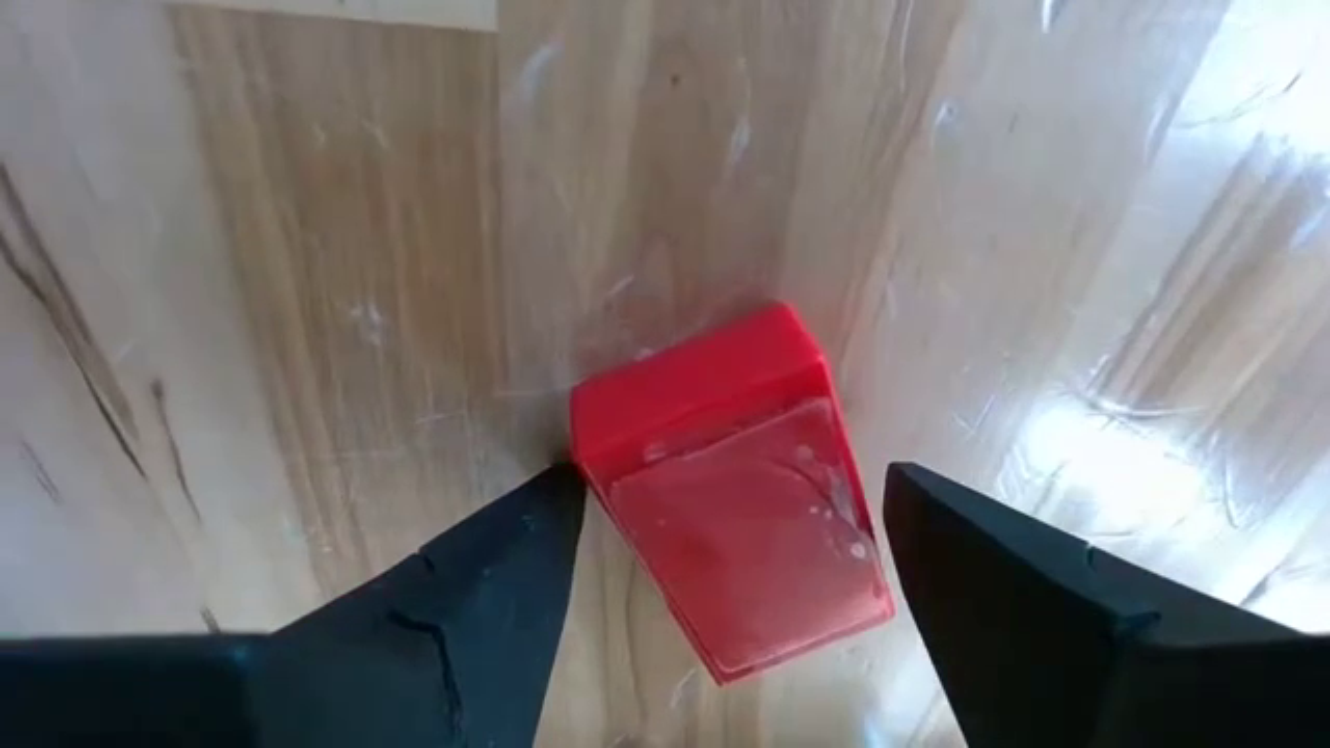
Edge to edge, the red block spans 32 mm.
